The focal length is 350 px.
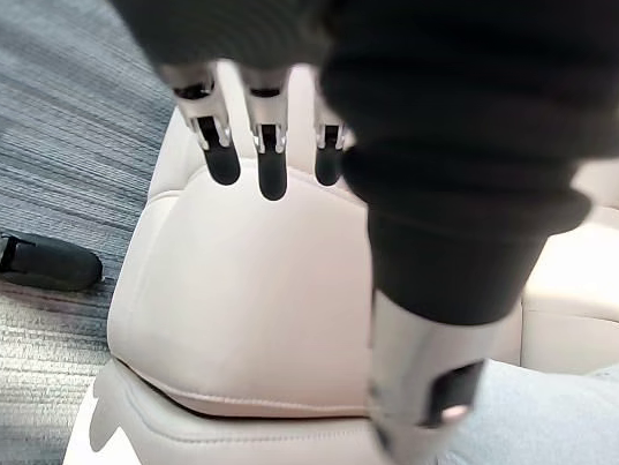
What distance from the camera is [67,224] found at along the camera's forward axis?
0.523m

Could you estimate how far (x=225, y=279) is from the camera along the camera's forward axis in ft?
0.790

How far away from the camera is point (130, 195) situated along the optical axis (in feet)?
1.894

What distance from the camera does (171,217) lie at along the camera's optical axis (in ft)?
0.983

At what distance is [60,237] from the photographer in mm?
514

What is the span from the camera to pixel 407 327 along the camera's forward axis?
7.7cm

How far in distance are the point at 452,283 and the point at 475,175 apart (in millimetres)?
23

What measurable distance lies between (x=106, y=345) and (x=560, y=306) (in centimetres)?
71.9

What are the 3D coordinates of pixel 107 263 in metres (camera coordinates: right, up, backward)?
(-0.304, -0.048, -0.541)

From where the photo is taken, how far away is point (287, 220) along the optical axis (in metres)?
0.251

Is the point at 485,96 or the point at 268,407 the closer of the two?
the point at 485,96

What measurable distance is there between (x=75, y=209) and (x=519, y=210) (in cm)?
60.7

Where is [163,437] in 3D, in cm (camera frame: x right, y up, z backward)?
(-9.5, -13.3, -22.4)

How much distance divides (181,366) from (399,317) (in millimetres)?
201

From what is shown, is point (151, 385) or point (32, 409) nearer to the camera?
point (151, 385)

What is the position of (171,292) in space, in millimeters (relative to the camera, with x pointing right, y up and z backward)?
(-102, -44, -261)

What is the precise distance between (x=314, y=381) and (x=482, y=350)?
183 mm

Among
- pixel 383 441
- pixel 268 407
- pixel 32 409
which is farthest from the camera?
pixel 32 409

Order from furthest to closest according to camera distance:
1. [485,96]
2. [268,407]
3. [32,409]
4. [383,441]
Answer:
[32,409] → [268,407] → [383,441] → [485,96]

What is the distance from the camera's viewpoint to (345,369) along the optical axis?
257mm

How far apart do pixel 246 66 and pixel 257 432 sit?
229 mm

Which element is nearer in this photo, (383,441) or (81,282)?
(383,441)

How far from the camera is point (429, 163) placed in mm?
57
